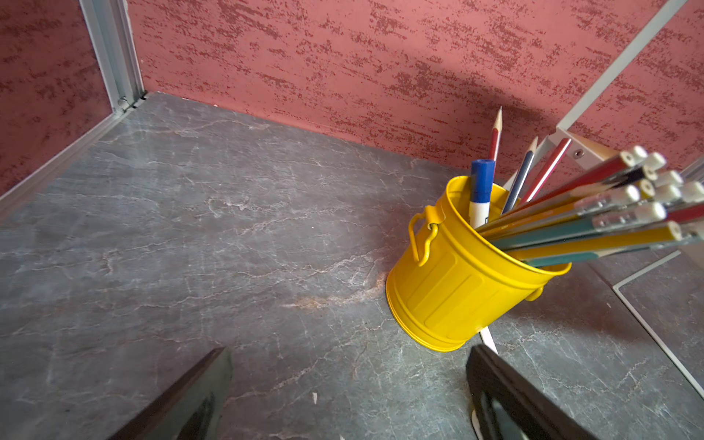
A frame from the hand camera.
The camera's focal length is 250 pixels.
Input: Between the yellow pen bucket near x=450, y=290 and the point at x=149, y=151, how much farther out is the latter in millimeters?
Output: 98 millimetres
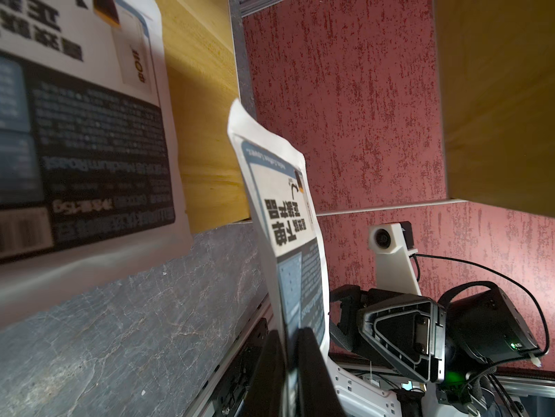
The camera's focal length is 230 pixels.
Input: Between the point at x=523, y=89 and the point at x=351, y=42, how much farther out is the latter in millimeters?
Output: 497 millimetres
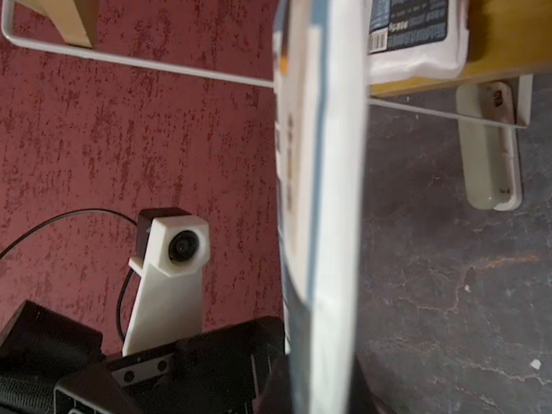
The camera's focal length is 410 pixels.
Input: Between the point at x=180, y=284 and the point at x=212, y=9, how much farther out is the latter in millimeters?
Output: 400 millimetres
